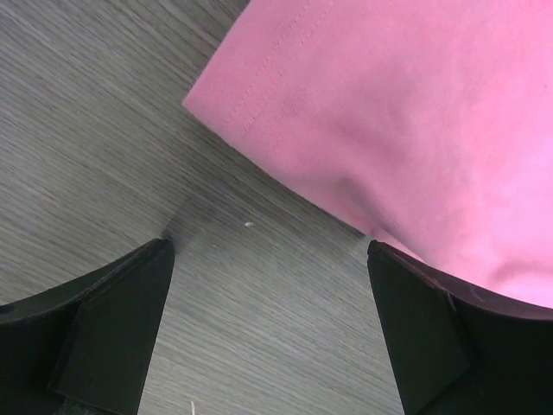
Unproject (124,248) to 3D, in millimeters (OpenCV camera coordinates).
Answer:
(-68, 17, 151)

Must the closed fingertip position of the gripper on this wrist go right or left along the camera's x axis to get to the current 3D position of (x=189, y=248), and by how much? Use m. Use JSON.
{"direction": "left", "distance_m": 0.037}

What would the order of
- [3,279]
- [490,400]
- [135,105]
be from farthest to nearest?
[3,279], [135,105], [490,400]

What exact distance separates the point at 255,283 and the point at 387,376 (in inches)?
4.06

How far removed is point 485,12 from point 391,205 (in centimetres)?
8.1

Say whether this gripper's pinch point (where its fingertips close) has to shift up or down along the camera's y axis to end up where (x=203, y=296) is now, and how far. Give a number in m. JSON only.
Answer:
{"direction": "down", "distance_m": 0.024}

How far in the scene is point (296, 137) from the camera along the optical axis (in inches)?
5.25

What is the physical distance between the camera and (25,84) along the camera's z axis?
12.3 centimetres

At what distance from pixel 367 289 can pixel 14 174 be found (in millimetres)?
165

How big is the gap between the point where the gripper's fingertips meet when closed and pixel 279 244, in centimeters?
1.0

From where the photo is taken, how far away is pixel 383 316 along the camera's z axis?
0.131 m

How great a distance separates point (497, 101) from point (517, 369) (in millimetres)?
119

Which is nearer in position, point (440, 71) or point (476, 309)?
point (476, 309)

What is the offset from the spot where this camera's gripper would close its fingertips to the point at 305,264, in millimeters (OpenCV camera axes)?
(17, 9, 14)

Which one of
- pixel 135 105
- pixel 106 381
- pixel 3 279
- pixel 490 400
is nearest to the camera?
pixel 490 400

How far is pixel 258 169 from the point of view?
14.5 centimetres

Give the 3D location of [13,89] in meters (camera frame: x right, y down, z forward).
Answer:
(-0.097, -0.044, 0.123)

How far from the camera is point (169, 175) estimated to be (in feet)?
0.462

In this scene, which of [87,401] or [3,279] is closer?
[87,401]

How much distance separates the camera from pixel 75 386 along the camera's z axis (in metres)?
0.077

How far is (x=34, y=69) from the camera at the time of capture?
4.78 inches

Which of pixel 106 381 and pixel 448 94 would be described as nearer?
pixel 106 381

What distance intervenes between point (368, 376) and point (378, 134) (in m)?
0.140

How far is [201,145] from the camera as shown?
0.452 feet

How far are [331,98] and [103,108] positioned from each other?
88 millimetres

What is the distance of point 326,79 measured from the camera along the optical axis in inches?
5.14

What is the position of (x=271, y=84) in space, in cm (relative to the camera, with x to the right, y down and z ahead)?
(-0.2, -4.7, 12.6)
